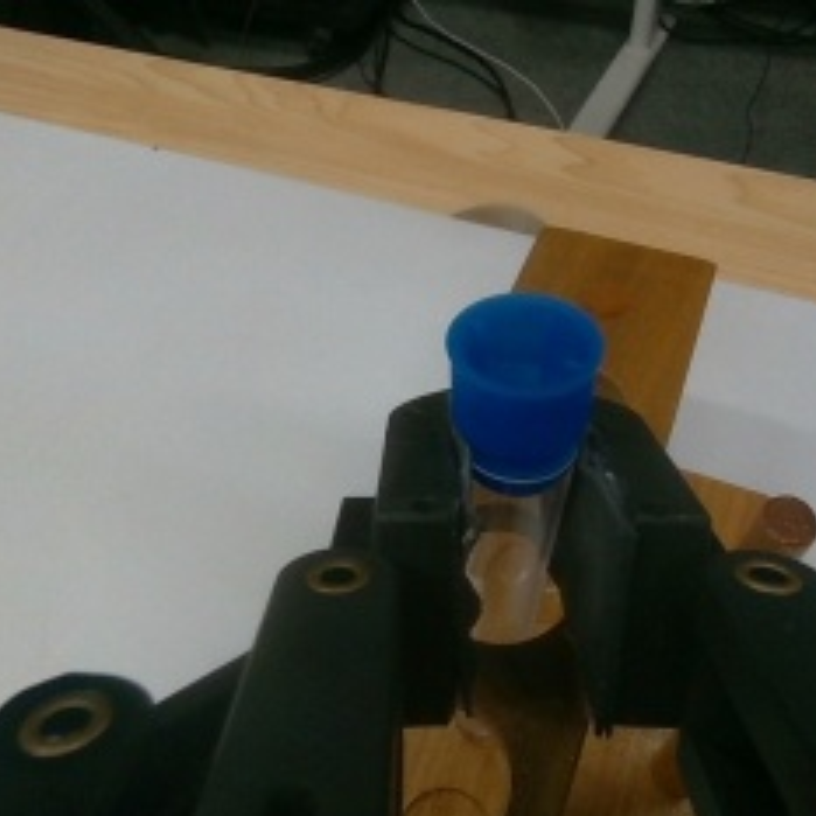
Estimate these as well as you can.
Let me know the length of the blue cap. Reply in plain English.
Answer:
19 millimeters.
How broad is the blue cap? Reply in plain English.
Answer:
Approximately 12 millimeters.
